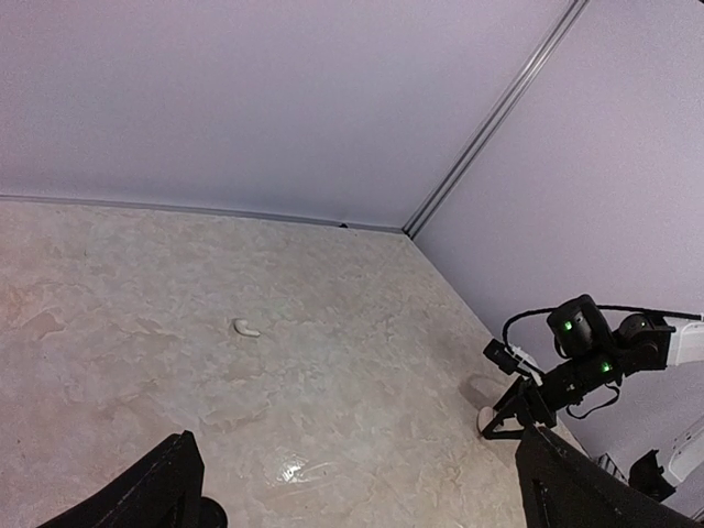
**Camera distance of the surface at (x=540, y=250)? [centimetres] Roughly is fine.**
Around 79 cm.

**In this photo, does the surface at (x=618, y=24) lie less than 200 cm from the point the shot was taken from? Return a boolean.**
True

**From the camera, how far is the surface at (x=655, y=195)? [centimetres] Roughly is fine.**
61 cm.

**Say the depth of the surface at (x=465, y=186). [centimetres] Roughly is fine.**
That's 92 cm.

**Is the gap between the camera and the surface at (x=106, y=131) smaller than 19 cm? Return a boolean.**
False

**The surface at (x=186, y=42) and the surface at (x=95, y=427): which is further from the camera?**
It would be the surface at (x=186, y=42).

